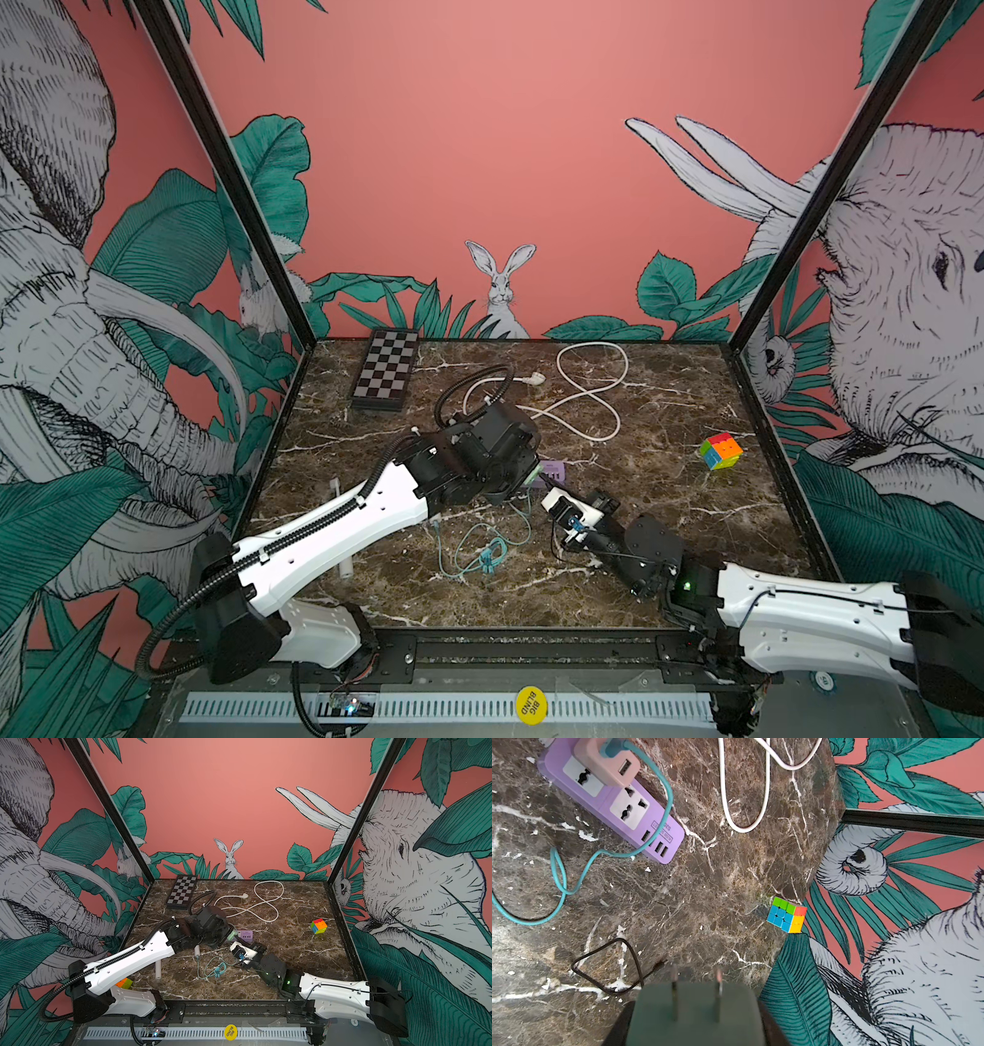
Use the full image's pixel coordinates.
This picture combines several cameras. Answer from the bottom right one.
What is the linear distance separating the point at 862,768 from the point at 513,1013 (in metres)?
0.80

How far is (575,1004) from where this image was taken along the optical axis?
0.27 metres

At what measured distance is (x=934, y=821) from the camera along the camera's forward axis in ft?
2.31

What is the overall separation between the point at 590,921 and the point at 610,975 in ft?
0.26

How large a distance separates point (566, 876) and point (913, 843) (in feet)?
2.64

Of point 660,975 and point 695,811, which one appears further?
point 660,975

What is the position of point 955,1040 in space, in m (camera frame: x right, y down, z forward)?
(0.391, 0.252, 0.552)

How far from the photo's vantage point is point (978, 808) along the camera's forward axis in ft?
2.09

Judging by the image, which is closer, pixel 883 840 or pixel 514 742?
pixel 514 742

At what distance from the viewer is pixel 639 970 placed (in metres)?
0.33

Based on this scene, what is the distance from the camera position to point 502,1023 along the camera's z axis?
218mm

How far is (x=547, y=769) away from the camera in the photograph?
16.8cm

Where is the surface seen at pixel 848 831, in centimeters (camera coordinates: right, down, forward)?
(32.9, -17.8, 81.9)

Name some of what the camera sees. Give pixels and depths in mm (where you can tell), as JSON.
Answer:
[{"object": "black cable", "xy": [637, 960]}, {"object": "purple power strip", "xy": [616, 809], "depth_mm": 220}, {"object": "teal cable", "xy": [517, 919]}, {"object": "pink adapter", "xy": [596, 749], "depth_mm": 155}]

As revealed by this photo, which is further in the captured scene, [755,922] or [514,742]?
[755,922]

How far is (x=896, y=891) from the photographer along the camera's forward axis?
69.4 cm

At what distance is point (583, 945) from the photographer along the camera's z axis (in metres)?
0.26

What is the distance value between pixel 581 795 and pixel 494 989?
0.19 metres
